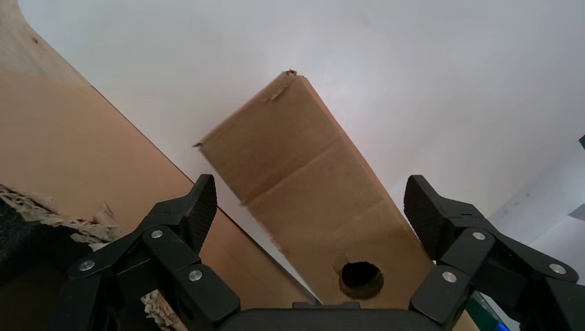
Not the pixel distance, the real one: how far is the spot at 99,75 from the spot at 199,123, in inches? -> 4.5 inches.
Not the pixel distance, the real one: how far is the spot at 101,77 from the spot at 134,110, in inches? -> 1.9 inches.
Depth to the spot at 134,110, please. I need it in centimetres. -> 34.0 centimetres.
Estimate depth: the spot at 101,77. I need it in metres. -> 0.327 metres.
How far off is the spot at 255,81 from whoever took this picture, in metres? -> 0.349 metres.
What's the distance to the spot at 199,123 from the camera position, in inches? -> 13.9 inches.
